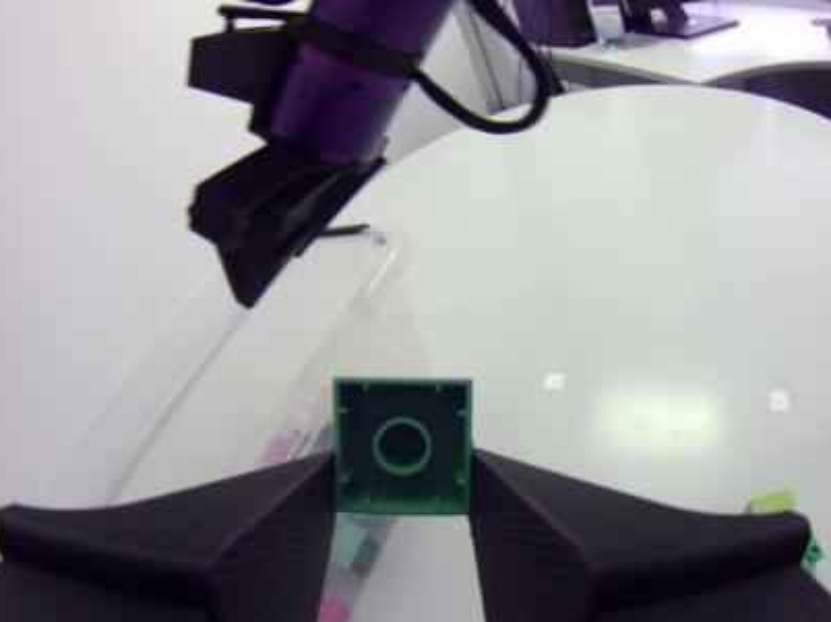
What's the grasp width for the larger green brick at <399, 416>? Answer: About 3.1 cm
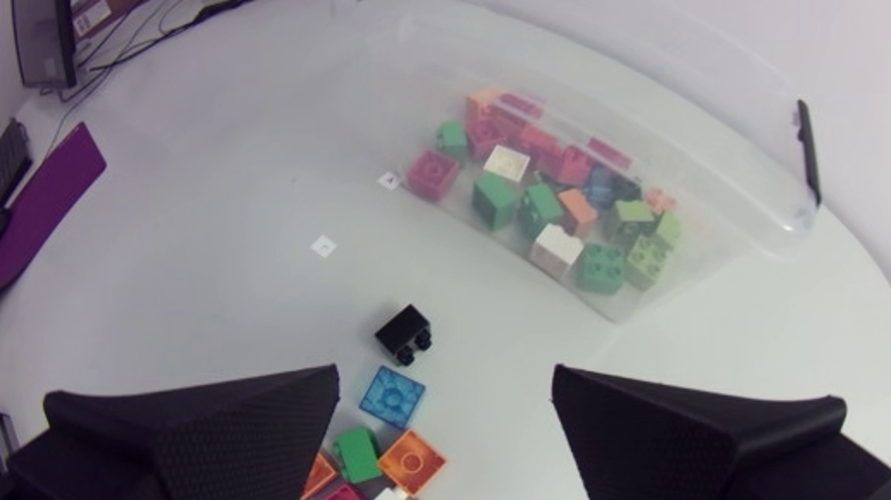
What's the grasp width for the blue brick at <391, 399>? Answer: About 3.0 cm
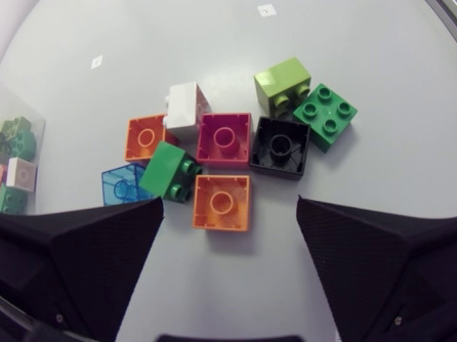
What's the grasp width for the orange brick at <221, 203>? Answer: About 3.2 cm
